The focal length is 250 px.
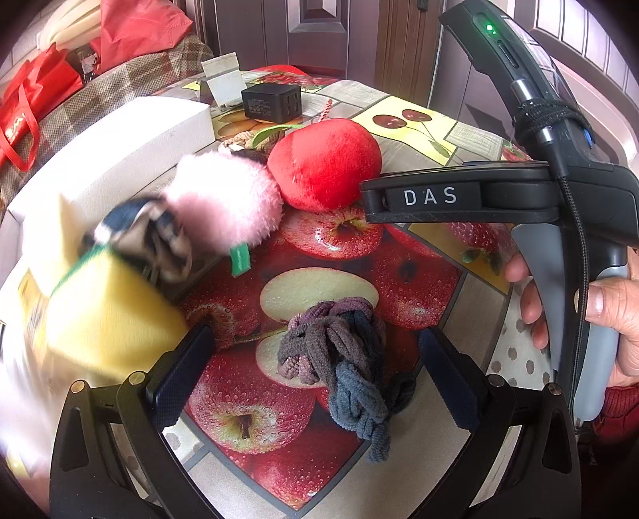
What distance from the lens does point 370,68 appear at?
1.495 ft

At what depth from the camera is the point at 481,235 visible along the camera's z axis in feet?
0.482

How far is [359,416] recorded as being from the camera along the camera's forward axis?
81 mm

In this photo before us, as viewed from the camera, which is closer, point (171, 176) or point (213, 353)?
point (213, 353)

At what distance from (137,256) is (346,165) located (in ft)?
0.356

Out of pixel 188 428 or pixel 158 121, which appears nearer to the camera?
pixel 188 428

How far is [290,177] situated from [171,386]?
10.5 centimetres

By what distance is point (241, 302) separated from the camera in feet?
0.403

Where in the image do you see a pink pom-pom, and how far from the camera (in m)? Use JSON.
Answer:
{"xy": [228, 200], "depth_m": 0.113}

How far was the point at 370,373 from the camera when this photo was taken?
8.6 cm

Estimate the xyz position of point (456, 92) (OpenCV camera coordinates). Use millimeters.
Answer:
(305, -367, 377)

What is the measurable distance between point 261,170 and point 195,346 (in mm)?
92

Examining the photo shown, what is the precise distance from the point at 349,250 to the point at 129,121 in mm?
298

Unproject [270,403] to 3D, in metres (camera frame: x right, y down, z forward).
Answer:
(-0.020, 0.062, 0.094)

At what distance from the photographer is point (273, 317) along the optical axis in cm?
11.8

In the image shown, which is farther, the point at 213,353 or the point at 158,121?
the point at 158,121

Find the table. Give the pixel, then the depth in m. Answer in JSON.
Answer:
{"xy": [423, 403], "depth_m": 0.091}

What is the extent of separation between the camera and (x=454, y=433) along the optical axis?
0.080m

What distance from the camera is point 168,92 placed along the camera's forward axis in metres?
0.365
